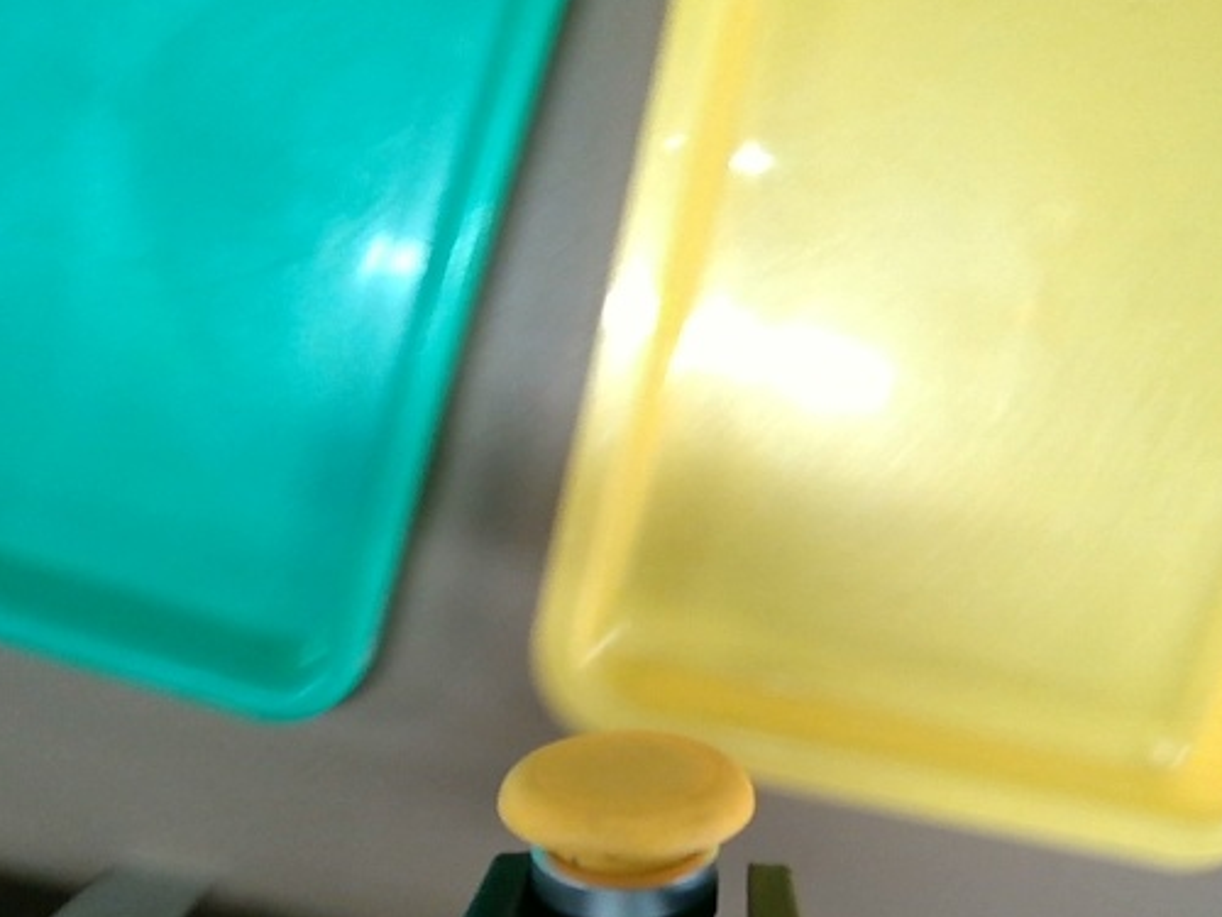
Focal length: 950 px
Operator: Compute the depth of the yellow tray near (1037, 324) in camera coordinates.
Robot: 0.313 metres
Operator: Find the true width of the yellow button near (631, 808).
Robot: 0.037 metres
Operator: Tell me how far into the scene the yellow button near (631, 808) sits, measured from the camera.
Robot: 0.134 metres
